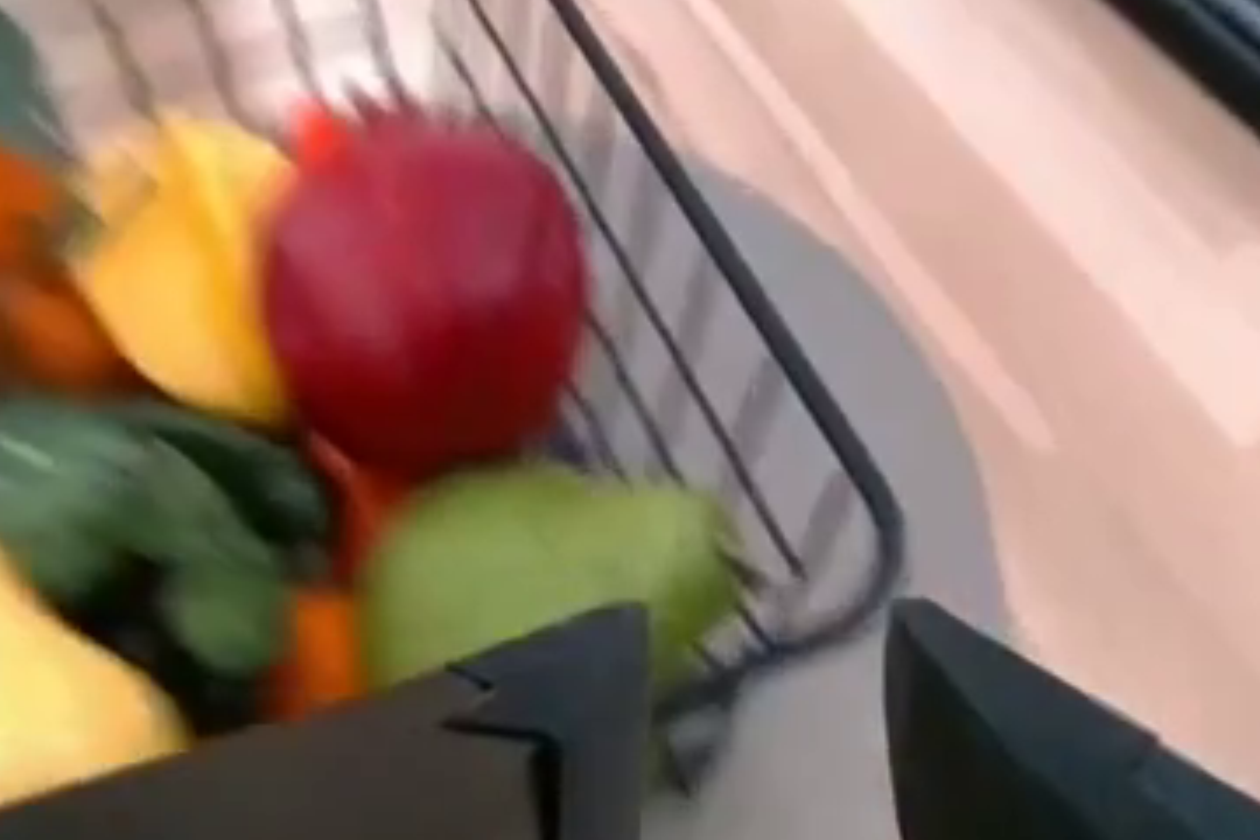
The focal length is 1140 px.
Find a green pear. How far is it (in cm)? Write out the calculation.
Position in the image: (519, 547)
Edges: (362, 575), (736, 570)
Size in the image = √((736 − 362)² + (575 − 570)²) = 374 px
Real size ≈ 8.1 cm
Distance from the camera = focal length × real size / size in the image = 1140 × 8.1 / 374 = 24.7 cm
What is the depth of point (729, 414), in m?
0.341
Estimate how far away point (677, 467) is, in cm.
32.4
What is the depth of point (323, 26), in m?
0.458
